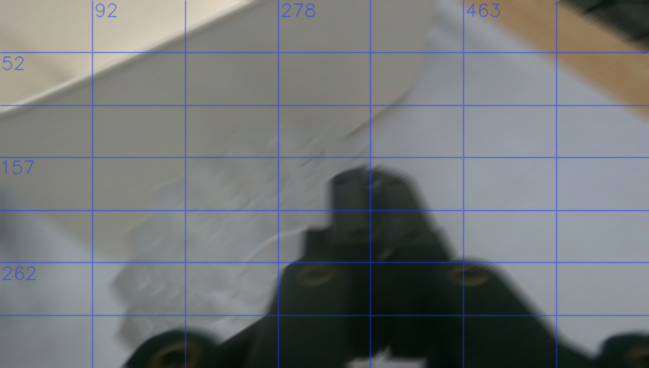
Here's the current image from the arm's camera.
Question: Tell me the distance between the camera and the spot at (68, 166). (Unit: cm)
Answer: 15.5 cm

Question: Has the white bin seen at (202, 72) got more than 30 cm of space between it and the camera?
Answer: no

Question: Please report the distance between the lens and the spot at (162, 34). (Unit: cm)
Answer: 34.1 cm

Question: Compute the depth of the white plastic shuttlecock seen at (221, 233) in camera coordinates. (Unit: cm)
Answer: 16.3 cm

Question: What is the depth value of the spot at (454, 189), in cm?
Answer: 28.3 cm

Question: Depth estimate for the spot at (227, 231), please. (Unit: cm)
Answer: 16.4 cm

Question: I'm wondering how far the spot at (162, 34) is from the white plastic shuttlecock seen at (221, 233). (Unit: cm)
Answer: 24.2 cm

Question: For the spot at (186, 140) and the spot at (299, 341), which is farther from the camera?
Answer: the spot at (186, 140)

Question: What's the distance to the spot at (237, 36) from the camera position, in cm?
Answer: 15.8 cm

